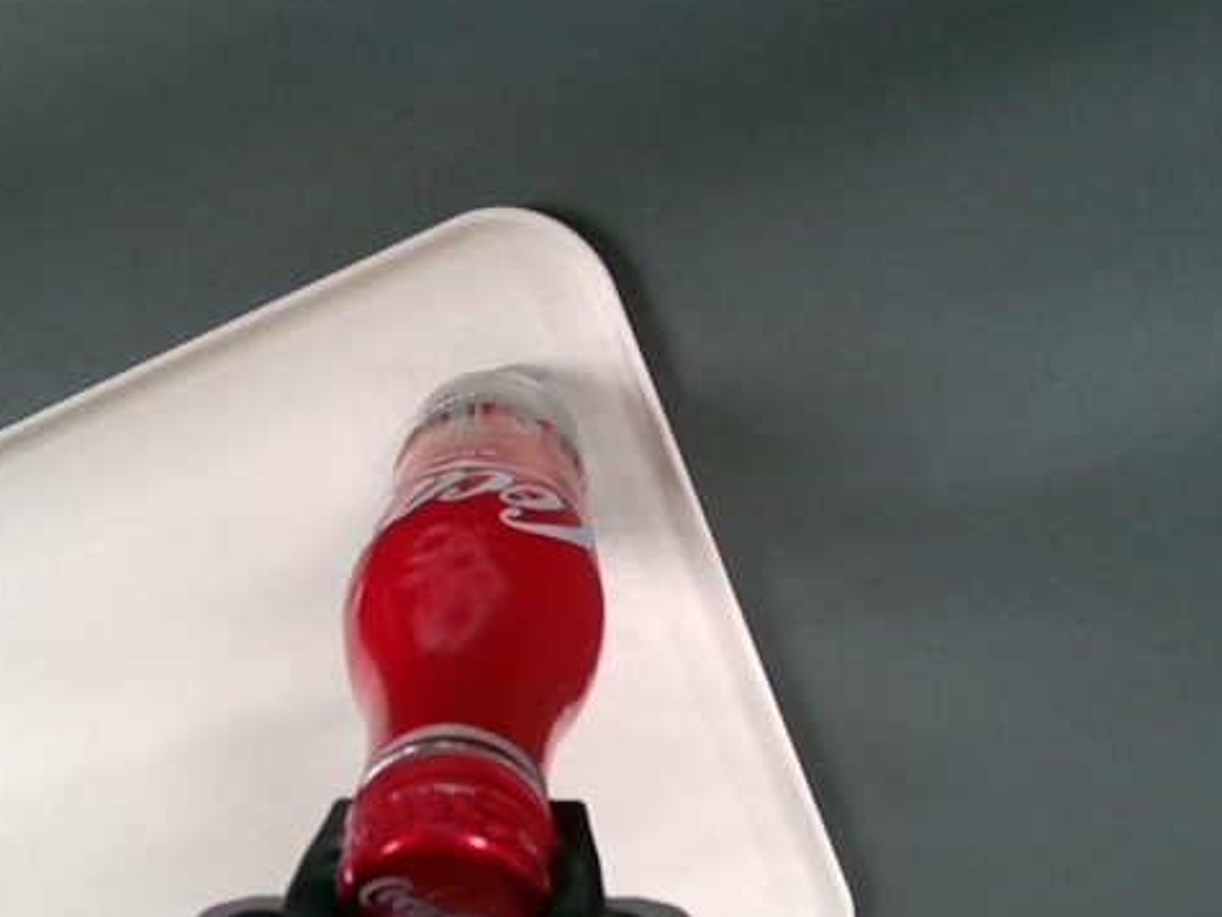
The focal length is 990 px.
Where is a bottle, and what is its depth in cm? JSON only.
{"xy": [473, 607], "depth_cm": 16.7}
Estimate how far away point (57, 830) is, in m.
0.356
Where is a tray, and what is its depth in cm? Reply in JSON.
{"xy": [62, 674], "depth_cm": 33.9}
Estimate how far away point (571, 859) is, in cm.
12.7
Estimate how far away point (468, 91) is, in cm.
27.4
